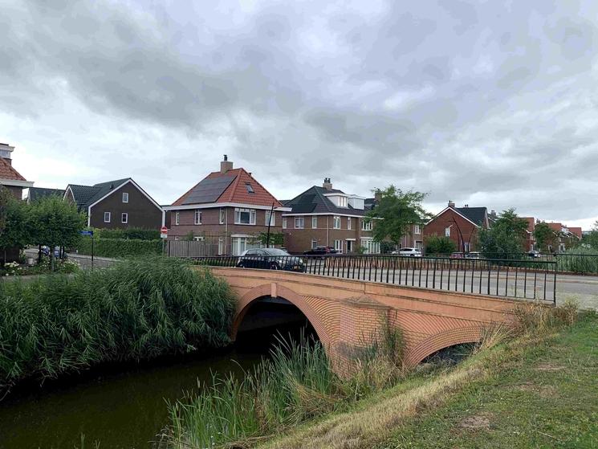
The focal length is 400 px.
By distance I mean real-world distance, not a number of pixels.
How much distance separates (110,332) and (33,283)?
10.1ft

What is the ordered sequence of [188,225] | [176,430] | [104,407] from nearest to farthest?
[176,430] → [104,407] → [188,225]

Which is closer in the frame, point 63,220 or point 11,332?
point 11,332

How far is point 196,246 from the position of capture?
2734 centimetres

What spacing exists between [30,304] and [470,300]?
39.9ft

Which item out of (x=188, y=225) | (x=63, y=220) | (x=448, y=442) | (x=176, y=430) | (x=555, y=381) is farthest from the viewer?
(x=188, y=225)

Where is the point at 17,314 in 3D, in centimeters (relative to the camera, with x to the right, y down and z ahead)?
(-793, 253, 1122)

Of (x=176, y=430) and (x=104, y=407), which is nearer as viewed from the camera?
(x=176, y=430)

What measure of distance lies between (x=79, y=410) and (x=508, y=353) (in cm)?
1010

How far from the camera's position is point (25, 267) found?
66.6 feet

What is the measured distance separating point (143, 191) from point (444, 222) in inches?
1686

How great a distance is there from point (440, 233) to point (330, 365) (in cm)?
5634

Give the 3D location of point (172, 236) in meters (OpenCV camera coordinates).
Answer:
(-12.78, 1.21, 40.16)

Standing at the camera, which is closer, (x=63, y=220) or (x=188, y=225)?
(x=63, y=220)

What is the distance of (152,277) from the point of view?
48.2ft

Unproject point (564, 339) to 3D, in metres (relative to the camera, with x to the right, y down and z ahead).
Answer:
(4.03, 1.74, 6.05)

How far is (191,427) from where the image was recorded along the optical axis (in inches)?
267

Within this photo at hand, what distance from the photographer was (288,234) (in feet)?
152

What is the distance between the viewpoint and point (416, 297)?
9.08 m

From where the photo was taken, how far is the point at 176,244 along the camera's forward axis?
27.5 m

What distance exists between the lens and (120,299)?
13422 mm

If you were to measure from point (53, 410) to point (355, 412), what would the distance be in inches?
340

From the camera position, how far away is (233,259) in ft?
58.5
